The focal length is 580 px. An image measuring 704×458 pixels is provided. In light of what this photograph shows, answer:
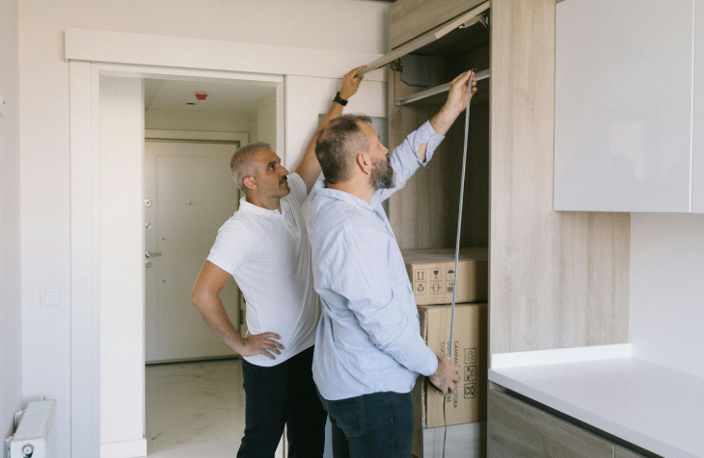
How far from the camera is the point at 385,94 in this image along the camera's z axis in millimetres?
2840

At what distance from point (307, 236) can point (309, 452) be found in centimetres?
87

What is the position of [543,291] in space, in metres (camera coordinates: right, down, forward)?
(0.66, 0.21, 2.00)

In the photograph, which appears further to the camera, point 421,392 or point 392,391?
point 421,392

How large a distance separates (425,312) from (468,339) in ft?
0.63

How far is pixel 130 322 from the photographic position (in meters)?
3.44

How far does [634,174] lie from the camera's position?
172 centimetres

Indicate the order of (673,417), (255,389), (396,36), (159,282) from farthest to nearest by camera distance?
1. (159,282)
2. (396,36)
3. (255,389)
4. (673,417)

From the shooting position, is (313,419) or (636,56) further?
(313,419)

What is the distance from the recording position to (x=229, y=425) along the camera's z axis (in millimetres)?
3969

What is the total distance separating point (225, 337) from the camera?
2.21 metres

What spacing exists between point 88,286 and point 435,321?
1451mm

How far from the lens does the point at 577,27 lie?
1909 millimetres

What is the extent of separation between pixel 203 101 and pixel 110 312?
2253mm

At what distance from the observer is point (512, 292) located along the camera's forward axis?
1960mm

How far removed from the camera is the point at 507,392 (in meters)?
2.00

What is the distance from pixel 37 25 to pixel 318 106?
120cm

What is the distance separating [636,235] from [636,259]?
0.29ft

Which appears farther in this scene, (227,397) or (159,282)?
(159,282)

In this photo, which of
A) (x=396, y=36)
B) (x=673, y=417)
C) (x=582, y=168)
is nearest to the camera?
(x=673, y=417)

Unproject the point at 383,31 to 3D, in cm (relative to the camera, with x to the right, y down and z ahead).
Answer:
(15, -97, 288)

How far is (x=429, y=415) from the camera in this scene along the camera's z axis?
2113 millimetres

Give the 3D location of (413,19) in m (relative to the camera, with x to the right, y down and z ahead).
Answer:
(0.26, -0.90, 2.53)
